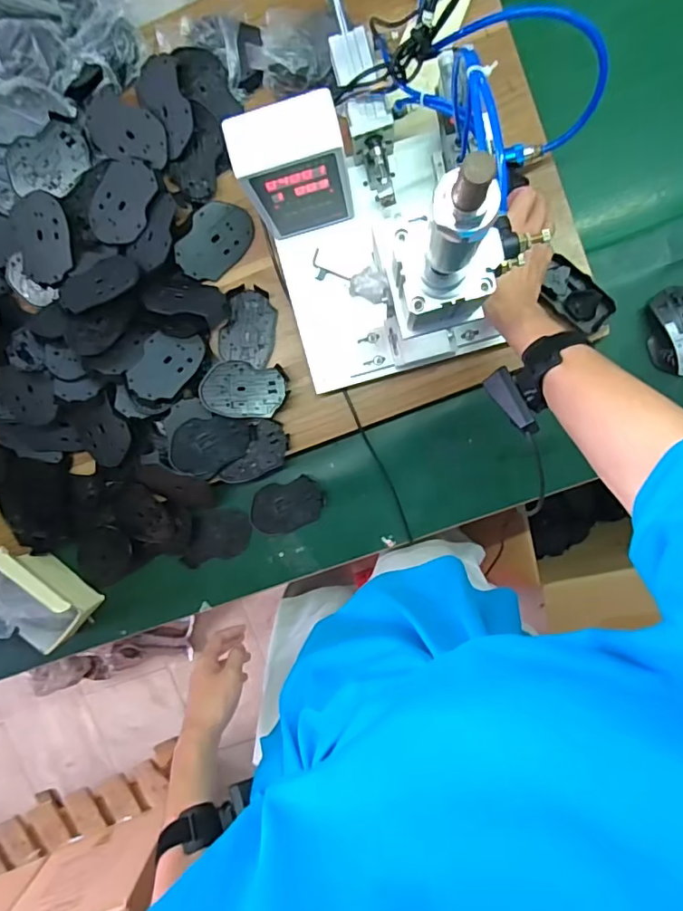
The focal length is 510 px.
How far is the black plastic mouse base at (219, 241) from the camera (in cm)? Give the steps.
Edges: (237, 205), (192, 278)
True size ≈ 11.5 cm
Size in pixels = sqrt((237 - 192)^2 + (278 - 205)^2) = 86 px
Depth = focal length * true size / size in pixels = 510 * 11.5 / 86 = 68.2 cm
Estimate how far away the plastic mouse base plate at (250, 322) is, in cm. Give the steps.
Edges: (256, 287), (256, 368)
True size ≈ 11.0 cm
Size in pixels = 368 - 287 = 81 px
Depth = focal length * true size / size in pixels = 510 * 11.0 / 81 = 69.3 cm
